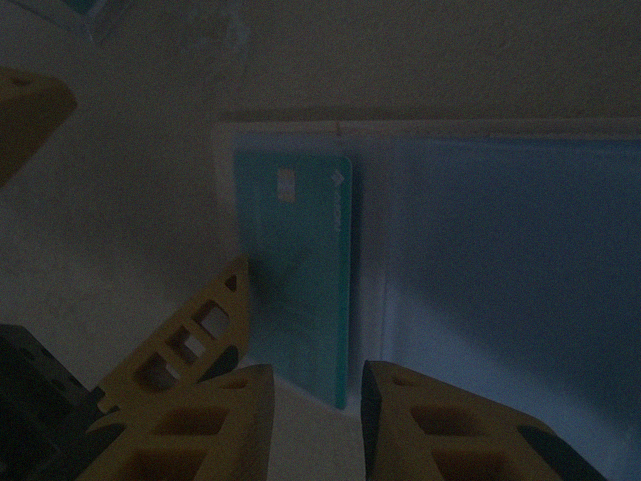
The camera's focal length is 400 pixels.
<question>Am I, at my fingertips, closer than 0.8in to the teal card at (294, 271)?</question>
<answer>No.</answer>
